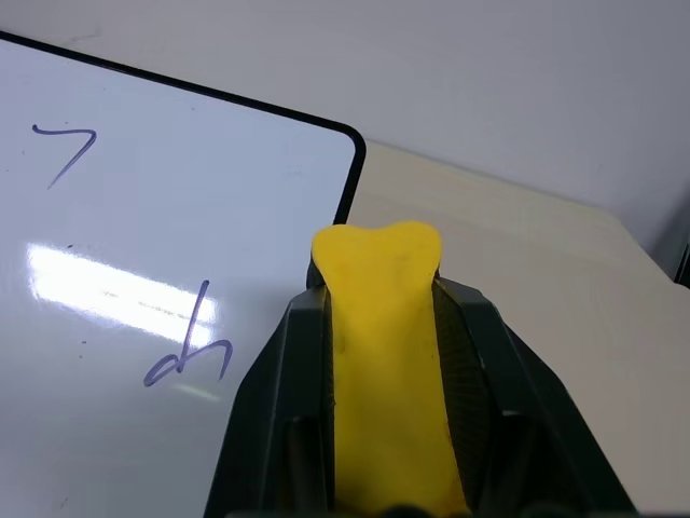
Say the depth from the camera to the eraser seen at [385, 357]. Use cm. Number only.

9.4

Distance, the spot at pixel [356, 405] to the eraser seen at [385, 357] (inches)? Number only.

0.5

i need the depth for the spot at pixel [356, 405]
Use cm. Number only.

9.1

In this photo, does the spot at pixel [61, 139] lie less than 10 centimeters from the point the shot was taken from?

No.

